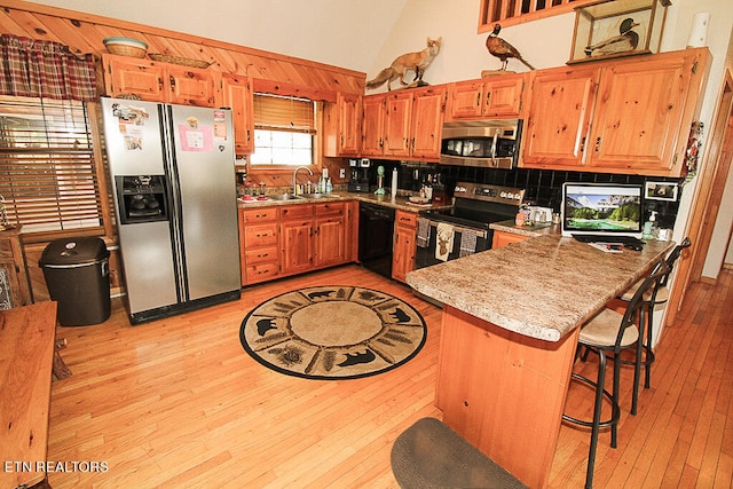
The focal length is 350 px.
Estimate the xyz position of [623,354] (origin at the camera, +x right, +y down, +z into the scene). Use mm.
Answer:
(2111, 903, 2887)

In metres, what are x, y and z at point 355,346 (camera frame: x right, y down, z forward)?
(-0.09, 0.82, 2.84)

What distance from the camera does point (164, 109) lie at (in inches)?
115

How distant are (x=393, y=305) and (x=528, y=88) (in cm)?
234

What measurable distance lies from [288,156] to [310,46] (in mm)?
1341

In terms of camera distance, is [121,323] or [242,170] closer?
[121,323]

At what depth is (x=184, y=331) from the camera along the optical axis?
9.94 ft

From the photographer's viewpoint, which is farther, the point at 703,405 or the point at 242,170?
the point at 242,170

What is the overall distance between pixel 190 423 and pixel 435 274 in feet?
5.43

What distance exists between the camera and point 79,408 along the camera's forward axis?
2098 millimetres

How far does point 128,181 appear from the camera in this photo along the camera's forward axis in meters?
2.87

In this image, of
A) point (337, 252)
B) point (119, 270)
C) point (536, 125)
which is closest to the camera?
point (536, 125)

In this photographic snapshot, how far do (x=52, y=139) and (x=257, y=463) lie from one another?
127 inches

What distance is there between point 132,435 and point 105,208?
236 cm

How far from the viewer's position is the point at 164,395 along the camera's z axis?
7.36ft

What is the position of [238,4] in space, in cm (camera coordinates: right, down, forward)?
(-125, -235, 344)

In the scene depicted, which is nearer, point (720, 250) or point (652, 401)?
point (652, 401)

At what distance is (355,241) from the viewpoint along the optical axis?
4660mm

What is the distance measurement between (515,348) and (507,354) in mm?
50

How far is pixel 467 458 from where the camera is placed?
1.28m

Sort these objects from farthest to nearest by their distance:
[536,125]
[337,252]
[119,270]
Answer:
[337,252], [119,270], [536,125]

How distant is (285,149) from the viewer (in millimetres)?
4637

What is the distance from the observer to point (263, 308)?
348 cm
